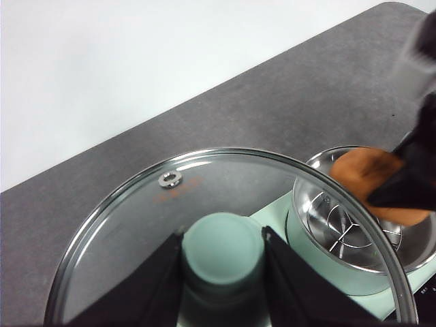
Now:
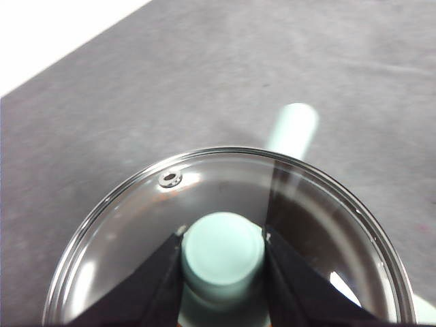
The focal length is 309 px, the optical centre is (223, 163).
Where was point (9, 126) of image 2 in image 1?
[219, 106]
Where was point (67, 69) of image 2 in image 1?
[254, 77]
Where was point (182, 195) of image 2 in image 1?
moved
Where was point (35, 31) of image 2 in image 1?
[245, 50]
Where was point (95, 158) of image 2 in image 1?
[269, 137]
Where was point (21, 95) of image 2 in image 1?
[226, 88]
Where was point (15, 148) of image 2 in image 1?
[222, 120]
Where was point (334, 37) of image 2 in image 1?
out of view
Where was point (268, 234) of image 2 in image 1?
on the gripper
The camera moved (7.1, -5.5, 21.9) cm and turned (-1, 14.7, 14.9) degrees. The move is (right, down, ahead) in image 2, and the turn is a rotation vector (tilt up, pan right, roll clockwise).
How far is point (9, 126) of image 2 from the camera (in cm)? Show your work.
Match in image 1: (219, 106)
Lens distortion: small
Without the rotation = (219, 106) rotated by (1, -14.7, -14.9) degrees = (122, 112)
Shift in x = 122 − 9 = 113 px
Pixels from centre = 122 − 223 = -101 px
Depth = (focal length × move right − pixels from centre × move ahead) ÷ shift = (309 × 7.1 − (-101) × 21.9) ÷ 113 = (2193.9 − (-2211.9)) ÷ 113 = 4405.8 ÷ 113 = 39.0 cm
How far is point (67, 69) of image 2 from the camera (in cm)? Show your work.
Match in image 1: (254, 77)
Lens distortion: small
Without the rotation = (254, 77) rotated by (1, -14.7, -14.9) degrees = (150, 75)
Shift in x = 150 − 67 = 83 px
Pixels from centre = 150 − 223 = -73 px
Depth = (focal length × move right − pixels from centre × move ahead) ÷ shift = (309 × 7.1 − (-73) × 21.9) ÷ 83 = (2193.9 − (-1598.7)) ÷ 83 = 3792.6 ÷ 83 = 45.7 cm
